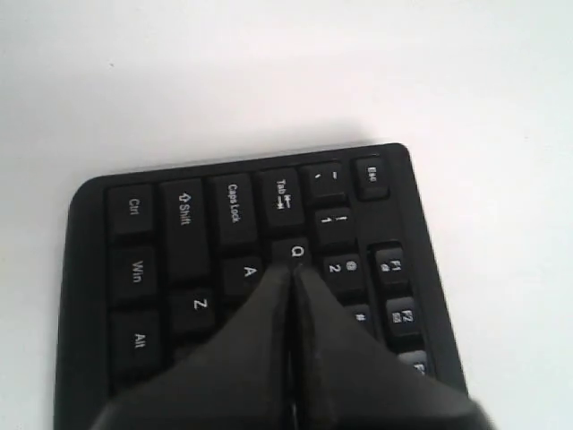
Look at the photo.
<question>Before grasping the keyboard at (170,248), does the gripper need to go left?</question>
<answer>Yes.</answer>
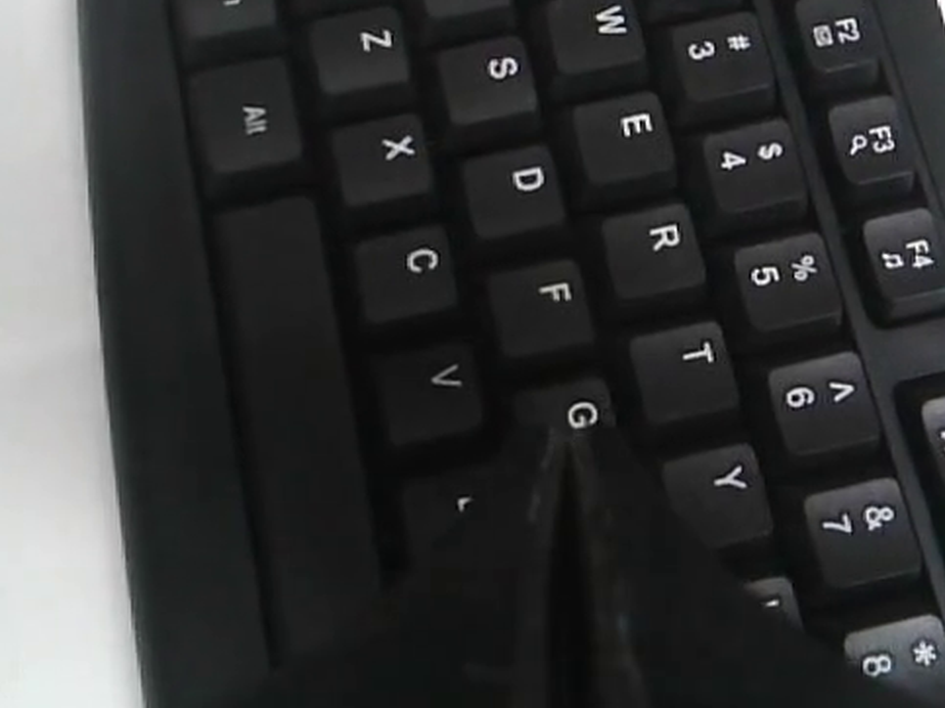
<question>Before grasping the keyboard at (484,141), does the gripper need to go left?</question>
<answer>Yes.</answer>
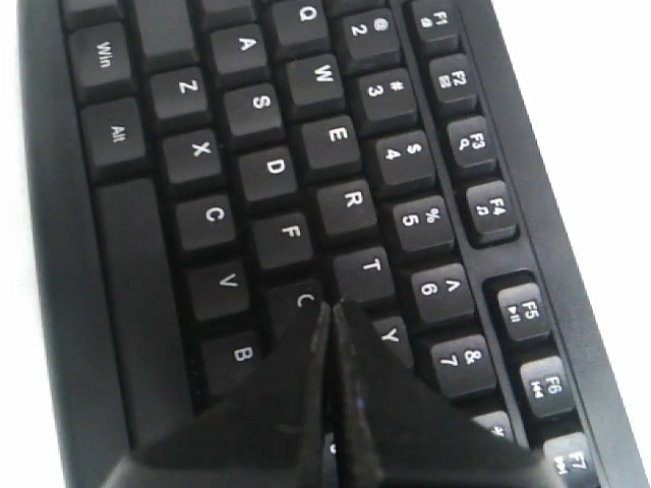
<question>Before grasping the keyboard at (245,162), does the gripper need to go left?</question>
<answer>Yes.</answer>
